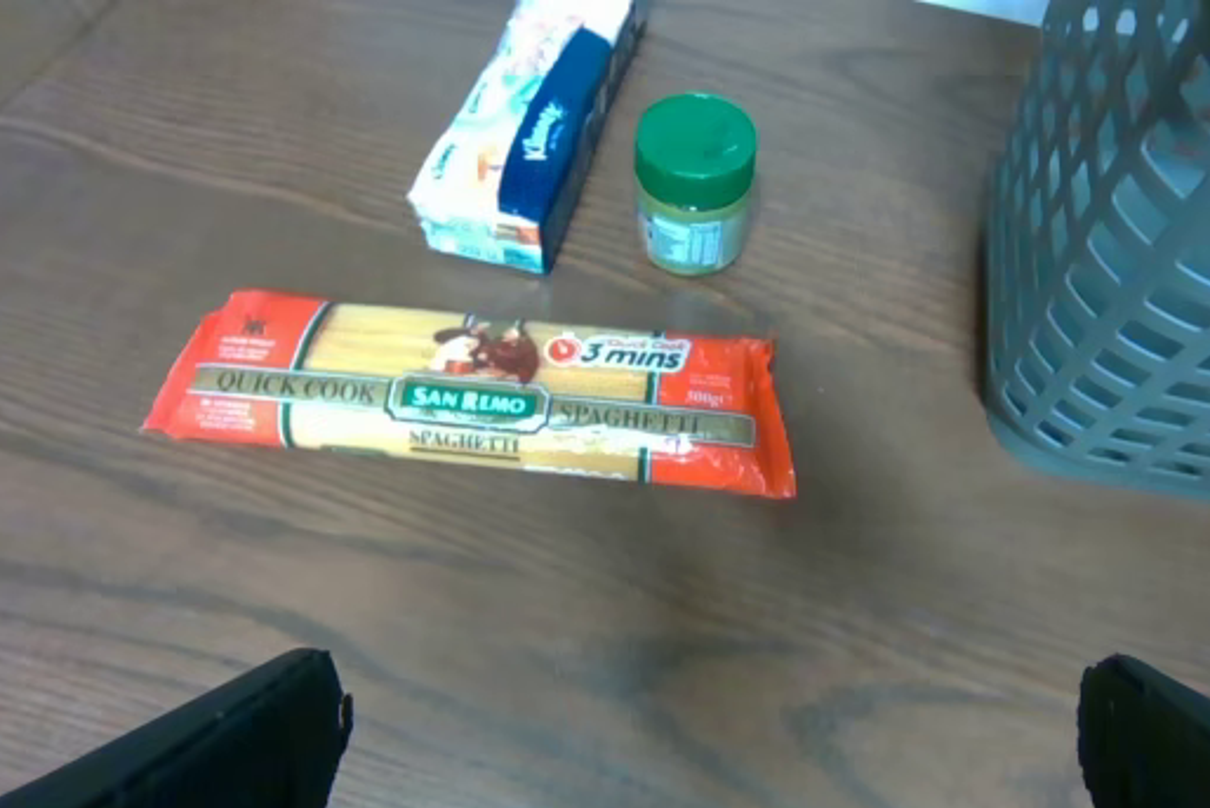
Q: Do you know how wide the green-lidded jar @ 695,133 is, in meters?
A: Roughly 0.061 m.
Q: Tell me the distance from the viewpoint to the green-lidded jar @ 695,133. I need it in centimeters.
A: Roughly 40.4 cm.
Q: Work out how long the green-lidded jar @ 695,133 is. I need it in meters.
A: Roughly 0.099 m.
